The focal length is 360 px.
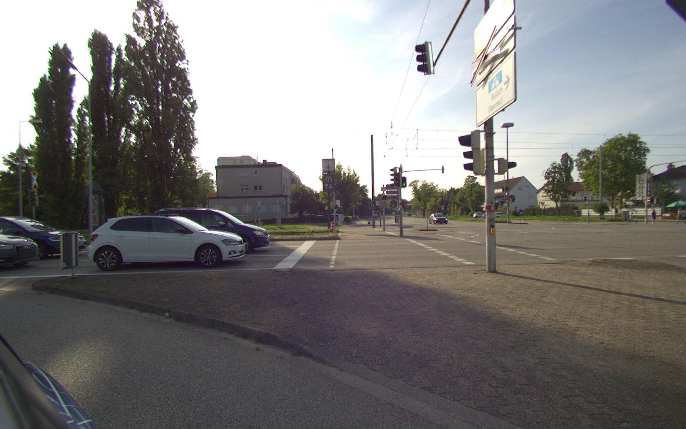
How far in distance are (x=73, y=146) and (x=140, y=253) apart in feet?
193

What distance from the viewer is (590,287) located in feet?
20.4

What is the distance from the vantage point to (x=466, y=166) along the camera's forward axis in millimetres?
7985

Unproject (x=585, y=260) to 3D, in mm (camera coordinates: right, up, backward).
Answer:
(6880, -1266, -9883)

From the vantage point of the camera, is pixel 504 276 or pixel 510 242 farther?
pixel 510 242

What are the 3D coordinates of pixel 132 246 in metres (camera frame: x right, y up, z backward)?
(-5.37, -0.85, -9.32)

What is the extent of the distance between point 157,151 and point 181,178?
13.6ft

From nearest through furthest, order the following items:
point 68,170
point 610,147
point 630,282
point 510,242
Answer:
1. point 630,282
2. point 510,242
3. point 68,170
4. point 610,147

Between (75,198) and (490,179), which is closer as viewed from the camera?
(490,179)

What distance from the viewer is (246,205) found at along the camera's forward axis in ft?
232

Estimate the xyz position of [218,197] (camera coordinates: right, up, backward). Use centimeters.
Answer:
(-2409, 317, -7198)

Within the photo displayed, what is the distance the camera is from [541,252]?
11626 mm

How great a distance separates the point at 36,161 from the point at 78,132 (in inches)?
316

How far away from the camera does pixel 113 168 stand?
4926 cm

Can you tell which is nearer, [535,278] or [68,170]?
[535,278]

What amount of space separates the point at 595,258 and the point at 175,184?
1794 inches

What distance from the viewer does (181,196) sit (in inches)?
1864

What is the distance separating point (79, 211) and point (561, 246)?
63.7 meters

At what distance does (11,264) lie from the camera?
9713mm

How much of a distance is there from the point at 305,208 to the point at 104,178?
94.7 feet

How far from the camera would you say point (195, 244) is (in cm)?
948

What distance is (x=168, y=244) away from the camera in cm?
940

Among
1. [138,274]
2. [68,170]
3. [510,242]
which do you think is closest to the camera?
[138,274]
